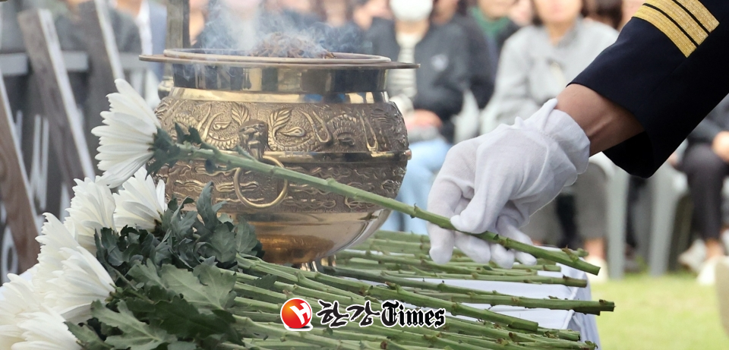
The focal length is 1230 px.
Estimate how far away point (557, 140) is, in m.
1.337
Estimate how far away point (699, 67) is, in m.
1.345
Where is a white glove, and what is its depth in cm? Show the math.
Position in the image: (505, 183)
Opposite edges: (430, 253), (573, 121)
Size in the image = sqrt((573 - 430)^2 + (253 - 121)^2) = 195 px
Real size ≈ 20.9 cm
Distance from the camera = focal length * real size / size in the image = 1230 * 20.9 / 195 = 131.8 cm
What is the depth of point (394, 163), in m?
1.465
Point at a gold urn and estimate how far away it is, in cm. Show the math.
Position in the image: (290, 138)
Opposite edges: (144, 58), (397, 190)
Size in the image = sqrt((397 - 144)^2 + (190 - 58)^2) = 285 px
Real size ≈ 32.8 cm
Distance from the camera = focal length * real size / size in the image = 1230 * 32.8 / 285 = 141.6 cm
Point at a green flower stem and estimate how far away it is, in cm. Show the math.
Position in the image: (383, 202)
Opposite edges: (182, 144), (598, 269)
Size in the image = sqrt((598 - 182)^2 + (269 - 144)^2) = 434 px
Real size ≈ 44.3 cm
Distance from the camera = focal length * real size / size in the image = 1230 * 44.3 / 434 = 125.6 cm
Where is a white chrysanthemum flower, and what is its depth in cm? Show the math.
Position in the image: (125, 134)
Opposite edges: (118, 185), (132, 87)
Size in the image = sqrt((132 - 118)^2 + (185 - 87)^2) = 99 px
Real size ≈ 9.6 cm
Distance from the camera = focal length * real size / size in the image = 1230 * 9.6 / 99 = 119.3 cm
